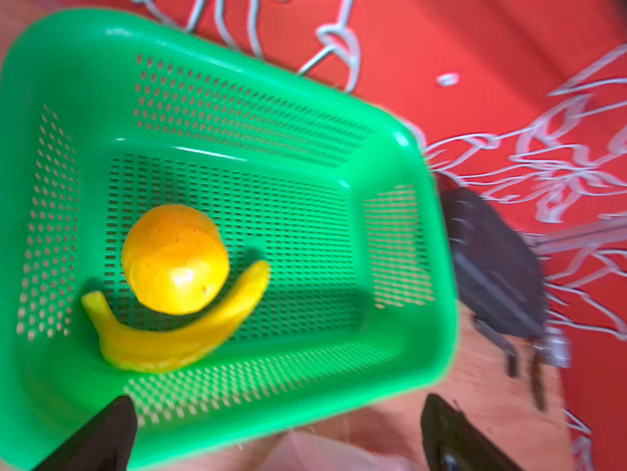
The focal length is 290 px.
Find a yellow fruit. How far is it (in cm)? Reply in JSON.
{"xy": [142, 350], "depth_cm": 21.2}
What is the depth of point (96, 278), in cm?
23.3
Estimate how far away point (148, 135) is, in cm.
27.5
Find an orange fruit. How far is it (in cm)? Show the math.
Pixel: (174, 253)
Opposite edges: (127, 280), (221, 240)
Size in pixels = √((221 - 127)² + (280 - 240)²) = 102 px
Actual size ≈ 7.0 cm
Distance from the camera = focal length · actual size / size in pixels = 290 · 7.0 / 102 = 19.9 cm
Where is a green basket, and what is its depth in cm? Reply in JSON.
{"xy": [139, 118], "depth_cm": 25.9}
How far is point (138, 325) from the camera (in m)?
0.239
